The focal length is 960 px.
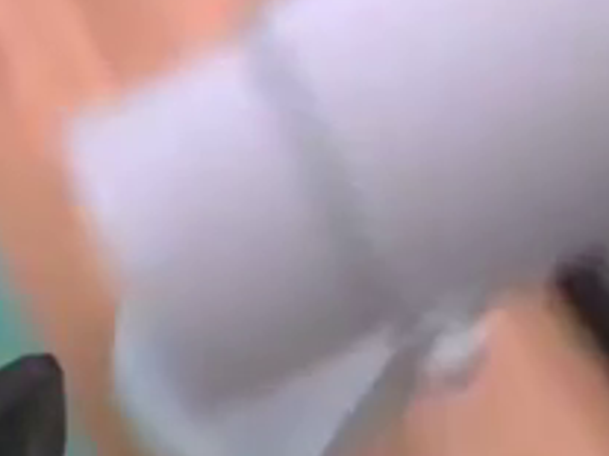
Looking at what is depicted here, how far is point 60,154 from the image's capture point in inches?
14.95

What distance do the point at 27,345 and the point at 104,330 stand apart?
27 mm

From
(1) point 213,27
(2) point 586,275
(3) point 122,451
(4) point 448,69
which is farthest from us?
(1) point 213,27

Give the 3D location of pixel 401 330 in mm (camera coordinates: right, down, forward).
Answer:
(26, 28, 256)

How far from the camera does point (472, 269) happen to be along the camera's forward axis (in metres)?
0.24

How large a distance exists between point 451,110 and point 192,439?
147mm

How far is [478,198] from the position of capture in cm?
23.3

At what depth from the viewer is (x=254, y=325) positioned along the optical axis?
24.4 cm

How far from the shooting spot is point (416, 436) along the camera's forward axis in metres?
0.35

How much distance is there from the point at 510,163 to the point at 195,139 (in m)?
0.07

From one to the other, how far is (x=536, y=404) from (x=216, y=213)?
198 millimetres

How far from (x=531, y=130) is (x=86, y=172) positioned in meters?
0.11

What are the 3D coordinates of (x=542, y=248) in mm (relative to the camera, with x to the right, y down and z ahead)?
(63, 6, 253)

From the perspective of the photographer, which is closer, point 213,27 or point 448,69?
point 448,69

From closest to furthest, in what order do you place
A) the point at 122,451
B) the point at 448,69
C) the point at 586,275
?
the point at 448,69 → the point at 122,451 → the point at 586,275

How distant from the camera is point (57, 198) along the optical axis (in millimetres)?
365

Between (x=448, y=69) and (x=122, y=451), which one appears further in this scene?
(x=122, y=451)

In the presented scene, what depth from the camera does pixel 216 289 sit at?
236 millimetres

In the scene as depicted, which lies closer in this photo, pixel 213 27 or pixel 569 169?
pixel 569 169

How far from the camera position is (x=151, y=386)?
32.0 cm

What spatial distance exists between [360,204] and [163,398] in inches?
4.88

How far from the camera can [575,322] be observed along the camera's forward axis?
0.41 meters

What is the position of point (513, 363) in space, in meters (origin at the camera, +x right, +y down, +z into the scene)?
(0.085, 0.055, 0.385)
